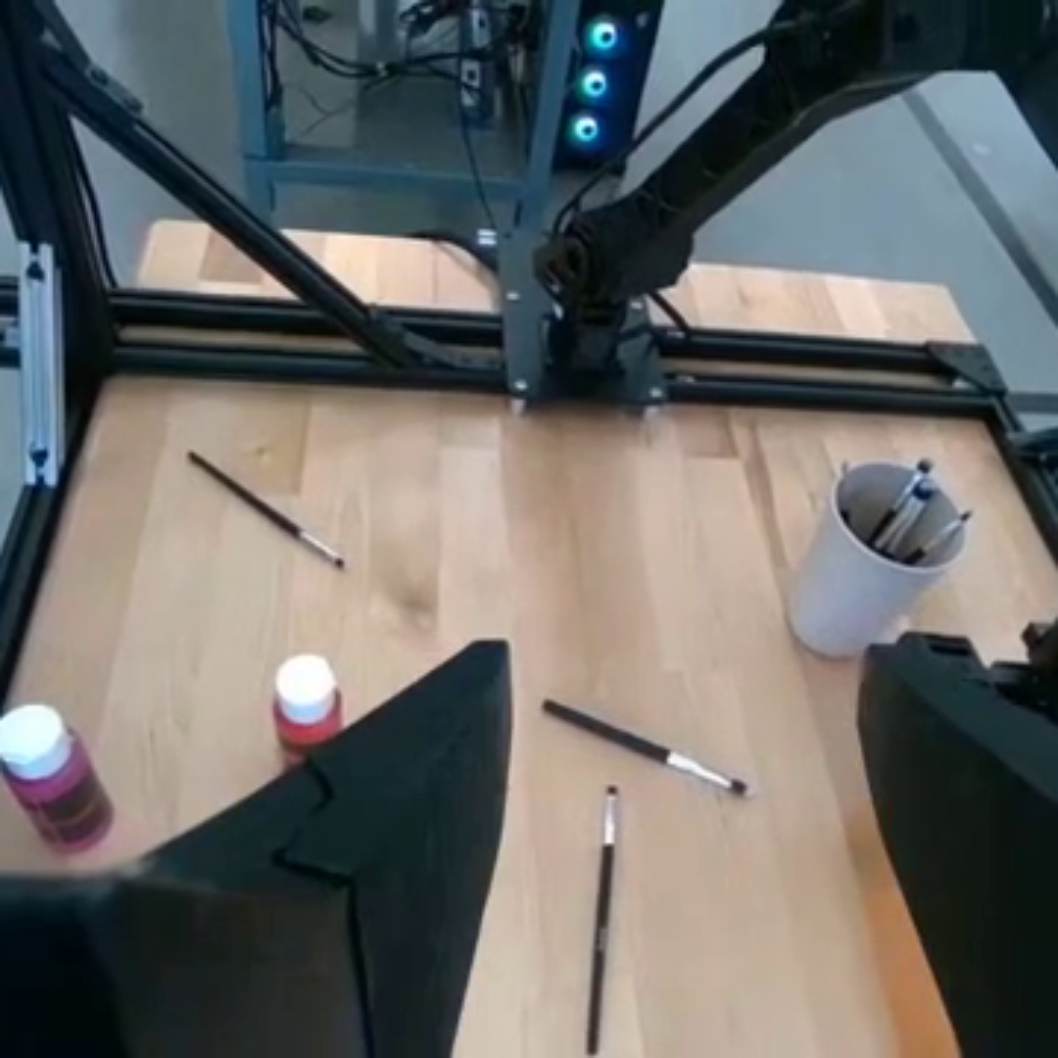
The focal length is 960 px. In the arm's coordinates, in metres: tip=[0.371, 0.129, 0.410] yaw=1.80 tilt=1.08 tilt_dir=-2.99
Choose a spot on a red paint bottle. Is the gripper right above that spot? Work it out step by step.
Red paint bottle: pixel (39, 750)
Spot straight below the gripper: below the picture
Error right in the picture ~ -0.212 m
Error up in the picture ~ 0.136 m
Picture right, in the arm's axes = (cos(yaw), sin(yaw)) = (cos(1.80), sin(1.80)) = (-0.227, 0.974)
Picture up, in the arm's axes = (-sin(yaw), cos(yaw)) = (-0.974, -0.227)
Move = error right * picture right + error up * picture up = -0.212 * (-0.227, 0.974) + 0.136 * (-0.974, -0.227) = (-0.084, -0.237) m
Target = tip + move = (0.371, 0.129) + (-0.084, -0.237) = (0.287, -0.108) m
Distance to move = sqrt((-0.084)**2 + (-0.237)**2) = 0.251 m
Lined up (within 0.02 m)? 0.251 >= 0.02, so no
